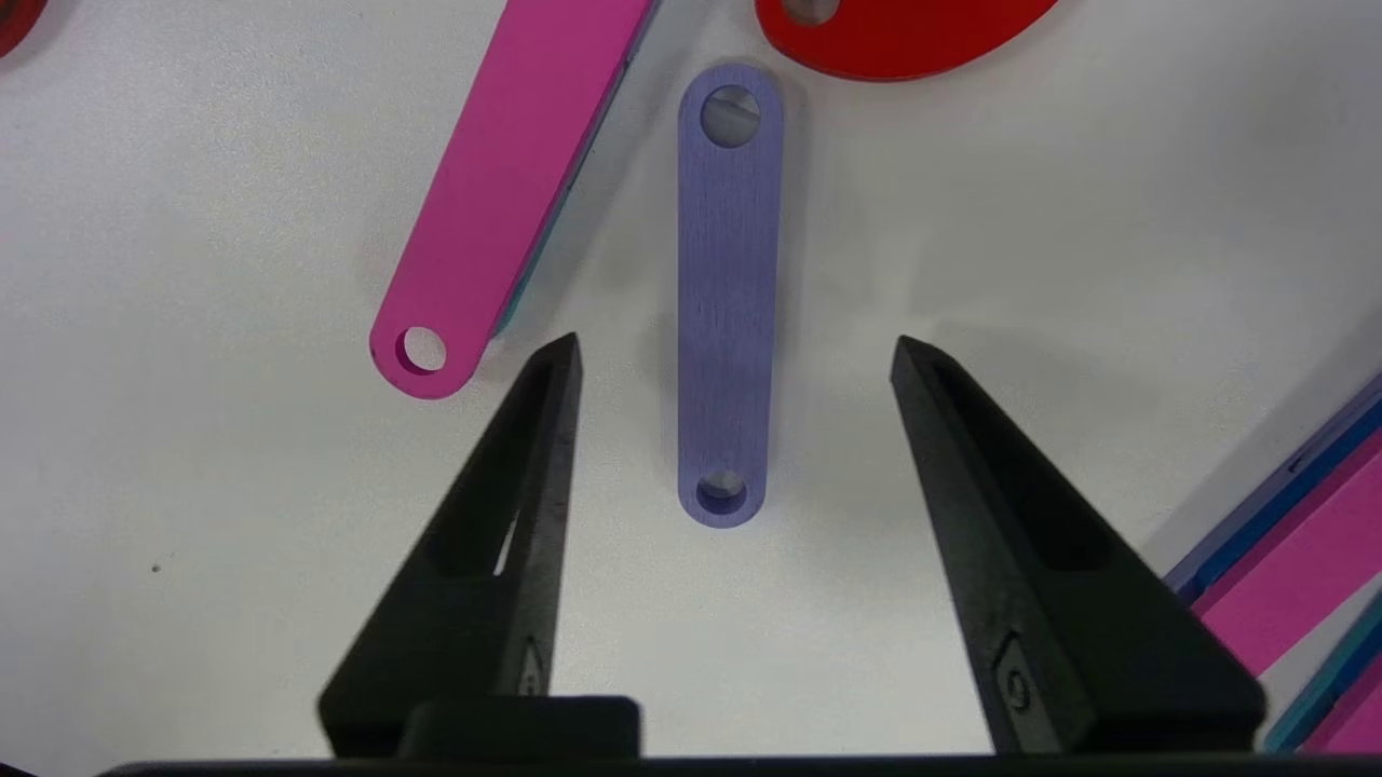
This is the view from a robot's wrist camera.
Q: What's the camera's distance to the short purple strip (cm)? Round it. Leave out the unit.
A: 13
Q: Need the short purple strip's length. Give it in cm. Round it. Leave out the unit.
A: 9
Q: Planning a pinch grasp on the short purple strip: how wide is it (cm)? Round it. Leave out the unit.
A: 2
